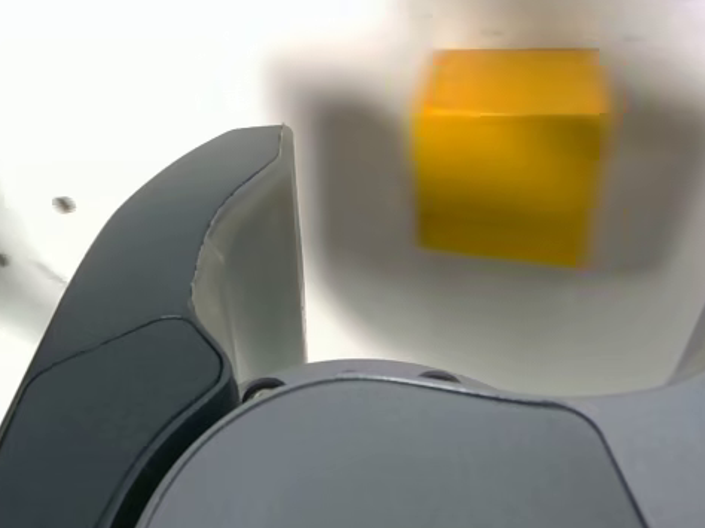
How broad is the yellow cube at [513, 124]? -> ~3.9cm.
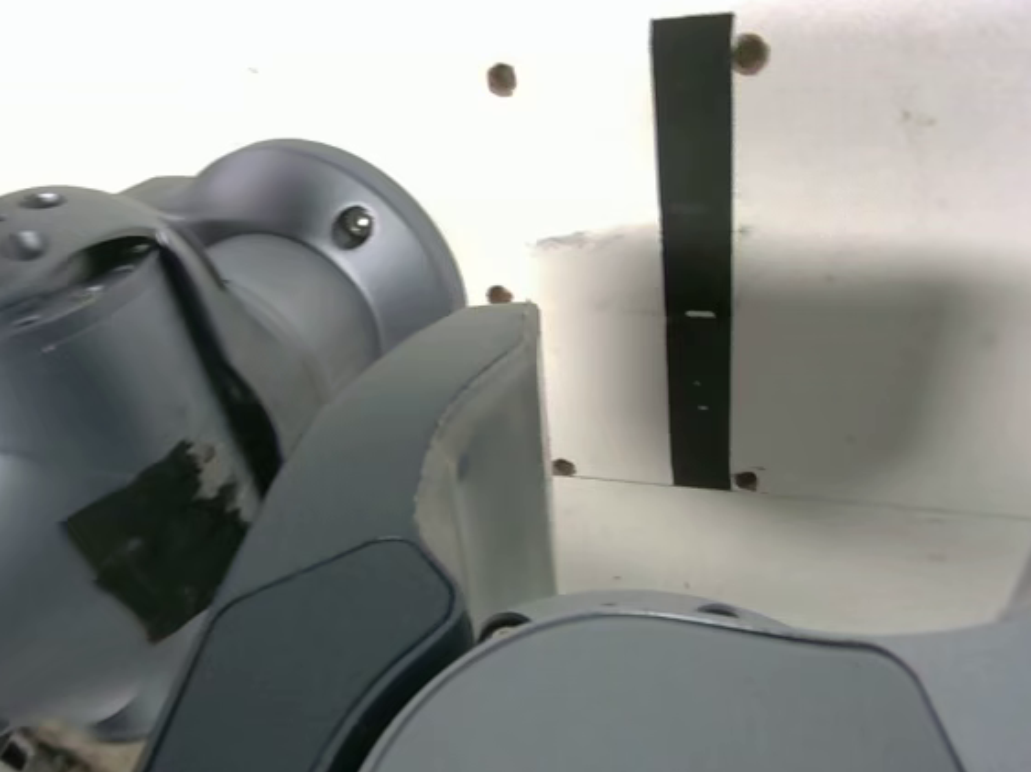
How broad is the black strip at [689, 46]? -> ~1.9cm.
